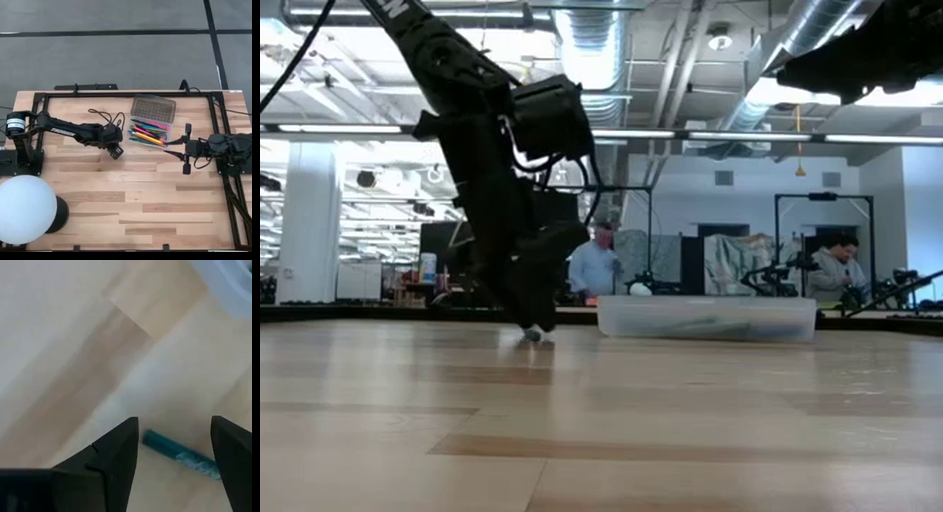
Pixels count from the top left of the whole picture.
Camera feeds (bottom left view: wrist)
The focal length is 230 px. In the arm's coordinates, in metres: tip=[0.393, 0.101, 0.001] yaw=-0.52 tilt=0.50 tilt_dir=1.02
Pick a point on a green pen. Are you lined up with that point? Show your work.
Green pen: at (180, 455)
Spot straight below the gripper: (175, 427)
Error right in the image ≈ 0.002 m
Error up in the image ≈ -0.014 m
Image right, in the arm's axes = (cos(yaw), sin(yaw)) = (cos(-0.52), sin(-0.52)) = (0.868, -0.497)
Image up, in the arm's axes = (-sin(yaw), cos(yaw)) = (0.497, 0.868)
Move = error right · image right + error up · image up = 0.002 · (0.868, -0.497) + (-0.014) · (0.497, 0.868) = (-0.005, -0.013) m
Goal = tip + move = (0.393, 0.101) + (-0.005, -0.013) = (0.388, 0.088) m
Distance to move = √((-0.005)² + (-0.013)²) = 0.014 m
Lined up (within 0.02 m)? 0.014 < 0.02, so yes
